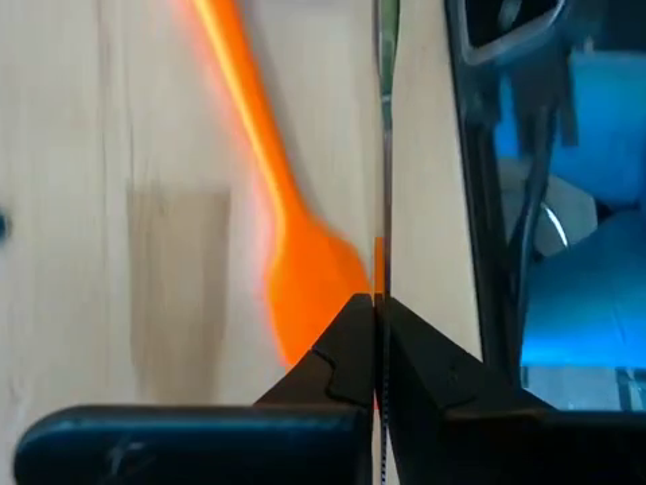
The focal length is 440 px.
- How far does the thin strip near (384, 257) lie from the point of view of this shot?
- Roughly 17.2 centimetres from the viewpoint.
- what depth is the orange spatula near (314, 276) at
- About 15.1 centimetres from the camera.
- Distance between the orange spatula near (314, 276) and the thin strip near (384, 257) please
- Looks like 3.5 centimetres.
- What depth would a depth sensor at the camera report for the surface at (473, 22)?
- Approximately 17.7 centimetres.
